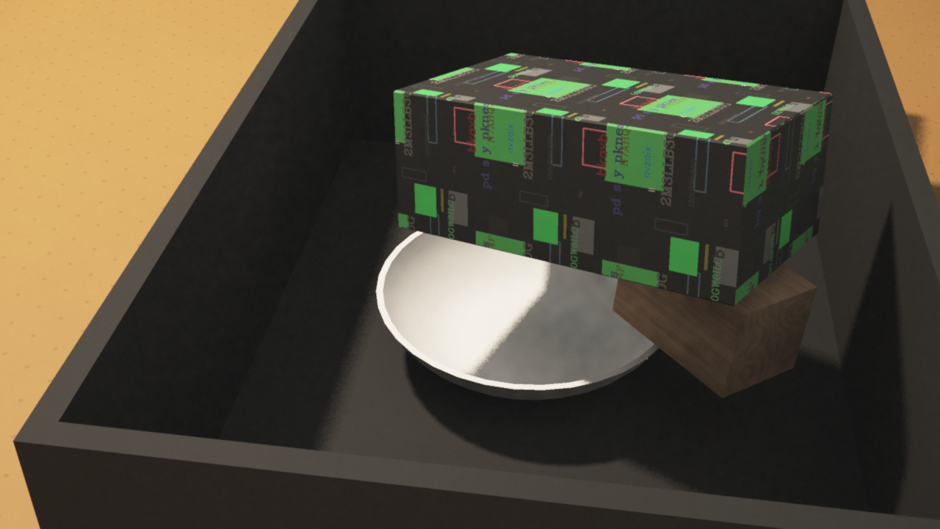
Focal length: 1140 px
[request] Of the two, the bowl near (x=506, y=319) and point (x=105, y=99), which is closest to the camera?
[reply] bowl near (x=506, y=319)
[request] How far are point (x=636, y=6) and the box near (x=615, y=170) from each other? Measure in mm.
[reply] 237
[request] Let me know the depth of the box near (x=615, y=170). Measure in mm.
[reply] 436
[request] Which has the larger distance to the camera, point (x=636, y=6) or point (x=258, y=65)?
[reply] point (x=636, y=6)
